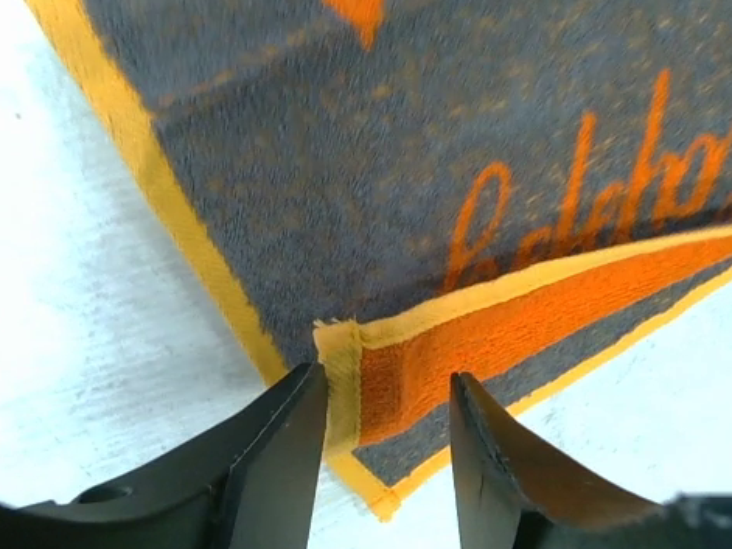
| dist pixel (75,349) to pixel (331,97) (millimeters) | 93 |
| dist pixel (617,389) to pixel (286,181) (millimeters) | 151 |
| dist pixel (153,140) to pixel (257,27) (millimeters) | 37 |
